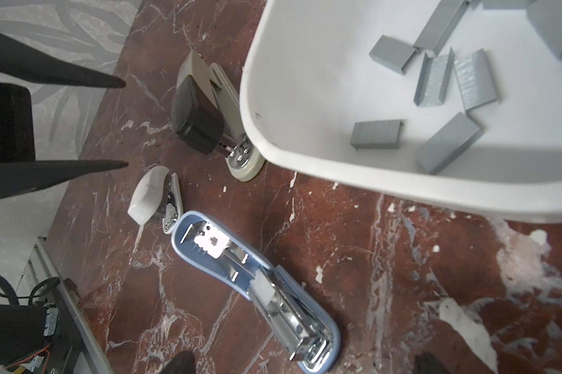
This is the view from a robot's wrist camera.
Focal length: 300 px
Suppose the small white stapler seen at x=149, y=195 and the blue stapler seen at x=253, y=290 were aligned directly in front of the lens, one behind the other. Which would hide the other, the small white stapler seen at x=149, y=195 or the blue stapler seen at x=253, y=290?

the blue stapler

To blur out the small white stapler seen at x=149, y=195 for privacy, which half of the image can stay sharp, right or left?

right

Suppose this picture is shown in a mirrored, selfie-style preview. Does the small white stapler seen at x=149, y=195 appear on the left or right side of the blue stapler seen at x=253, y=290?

right

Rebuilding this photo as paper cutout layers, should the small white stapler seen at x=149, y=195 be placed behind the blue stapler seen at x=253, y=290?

yes

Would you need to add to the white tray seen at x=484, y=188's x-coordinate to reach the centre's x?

no

